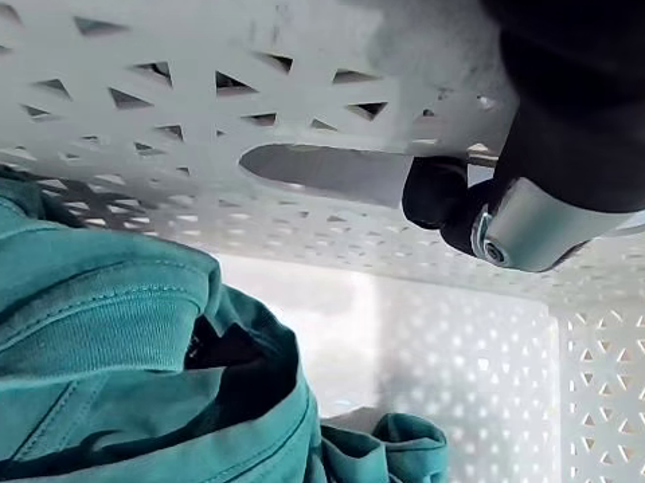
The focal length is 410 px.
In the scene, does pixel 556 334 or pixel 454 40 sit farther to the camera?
pixel 556 334

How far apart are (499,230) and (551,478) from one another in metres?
0.297

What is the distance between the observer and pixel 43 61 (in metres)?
0.074

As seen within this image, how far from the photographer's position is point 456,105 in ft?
0.218

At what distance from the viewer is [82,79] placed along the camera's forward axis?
79 millimetres

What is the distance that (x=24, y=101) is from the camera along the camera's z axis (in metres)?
0.079

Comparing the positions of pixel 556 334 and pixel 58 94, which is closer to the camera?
pixel 58 94

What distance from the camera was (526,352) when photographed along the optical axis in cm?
27.5

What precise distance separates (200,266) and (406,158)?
59mm

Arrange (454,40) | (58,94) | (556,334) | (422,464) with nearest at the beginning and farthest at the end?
(454,40)
(58,94)
(422,464)
(556,334)

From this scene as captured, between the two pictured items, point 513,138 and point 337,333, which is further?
point 337,333

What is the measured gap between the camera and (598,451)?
0.873 feet

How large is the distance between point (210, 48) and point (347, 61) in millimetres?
28

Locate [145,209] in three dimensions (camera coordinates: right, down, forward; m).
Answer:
(-0.061, -0.011, 0.139)

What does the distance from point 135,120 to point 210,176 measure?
28 mm

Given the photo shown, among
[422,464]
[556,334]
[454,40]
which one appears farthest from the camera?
[556,334]

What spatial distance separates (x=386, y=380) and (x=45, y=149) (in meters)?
0.204

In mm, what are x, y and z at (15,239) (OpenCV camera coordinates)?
(-69, 0, 90)

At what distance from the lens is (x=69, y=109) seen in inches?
3.28

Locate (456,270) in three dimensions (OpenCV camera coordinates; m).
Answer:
(0.070, 0.015, 0.212)

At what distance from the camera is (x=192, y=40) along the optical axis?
7.5cm

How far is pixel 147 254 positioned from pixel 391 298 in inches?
6.72

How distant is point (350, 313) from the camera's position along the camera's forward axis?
23.7cm
